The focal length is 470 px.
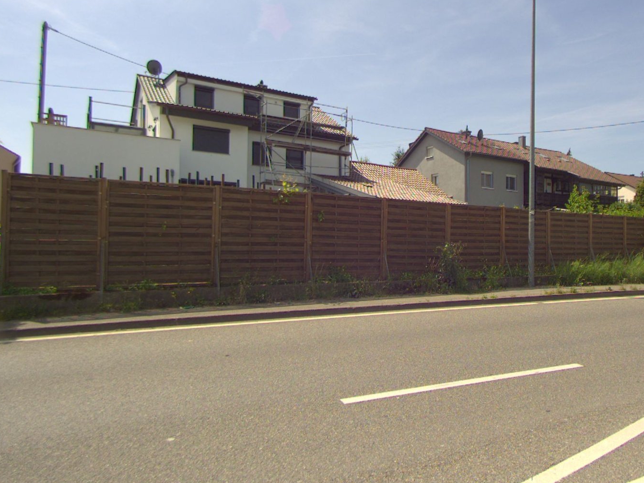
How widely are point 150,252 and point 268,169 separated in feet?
59.2

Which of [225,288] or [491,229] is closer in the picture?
[225,288]

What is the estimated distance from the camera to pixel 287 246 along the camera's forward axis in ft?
32.4

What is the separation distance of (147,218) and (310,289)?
3.27 metres

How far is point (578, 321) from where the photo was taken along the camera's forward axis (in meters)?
7.58

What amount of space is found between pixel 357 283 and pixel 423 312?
2.18 meters

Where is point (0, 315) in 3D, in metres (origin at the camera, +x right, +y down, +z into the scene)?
(-4.76, 1.06, 7.66)

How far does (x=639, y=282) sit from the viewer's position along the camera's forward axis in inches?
478

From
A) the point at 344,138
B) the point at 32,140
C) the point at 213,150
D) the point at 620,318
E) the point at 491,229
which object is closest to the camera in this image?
the point at 620,318

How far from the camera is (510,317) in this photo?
7.87m

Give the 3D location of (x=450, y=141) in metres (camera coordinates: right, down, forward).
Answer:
(10.00, -7.46, 35.70)

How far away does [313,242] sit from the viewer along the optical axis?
33.3ft

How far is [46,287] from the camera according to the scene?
814 cm

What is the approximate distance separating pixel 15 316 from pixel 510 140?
143 ft

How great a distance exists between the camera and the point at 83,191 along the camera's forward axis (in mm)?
8367

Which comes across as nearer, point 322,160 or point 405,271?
point 405,271

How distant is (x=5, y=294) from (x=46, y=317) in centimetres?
81

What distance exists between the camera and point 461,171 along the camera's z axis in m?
35.0

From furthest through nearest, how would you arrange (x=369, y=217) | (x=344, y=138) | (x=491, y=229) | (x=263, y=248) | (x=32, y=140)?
(x=344, y=138) → (x=32, y=140) → (x=491, y=229) → (x=369, y=217) → (x=263, y=248)

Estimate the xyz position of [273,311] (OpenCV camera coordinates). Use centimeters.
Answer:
(-80, 113, 815)

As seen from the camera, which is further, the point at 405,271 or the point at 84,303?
the point at 405,271

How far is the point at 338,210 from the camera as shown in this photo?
10.3m

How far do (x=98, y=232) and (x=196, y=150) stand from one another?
15215mm
